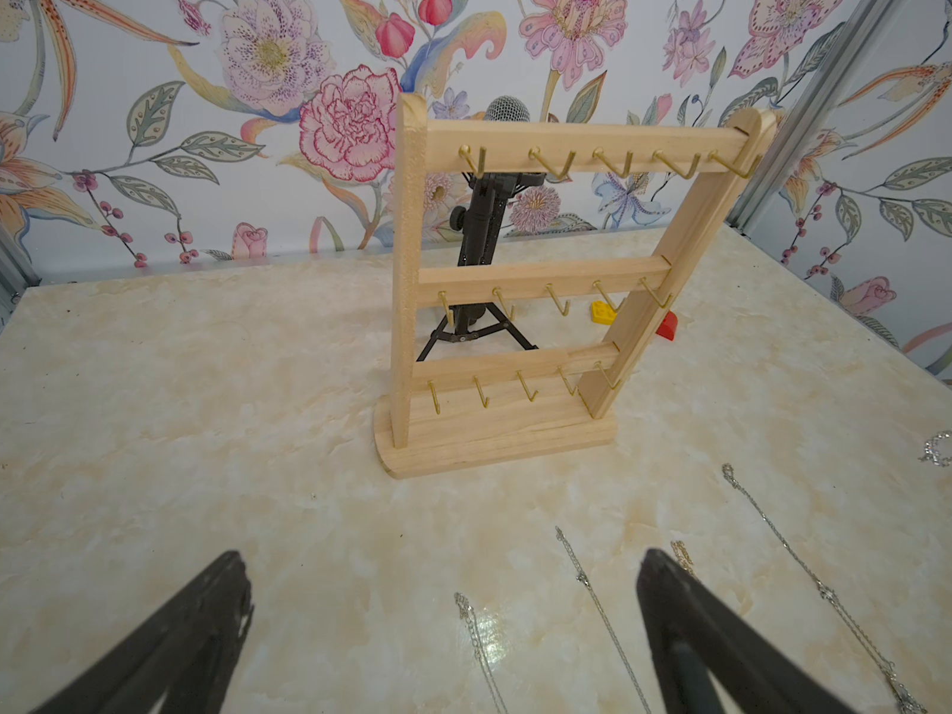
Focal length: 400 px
| the pale wooden jewelry display stand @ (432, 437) L/R of the jaws | Left. |
| the black microphone tripod L/R of the jaws | Right. |
| the pale wooden jewelry display stand forward distance from tips along the gripper's pointing direction | 24.5 cm. |
| the black microphone tripod forward separation from the fingertips along the gripper's pointing direction | 31.4 cm. |
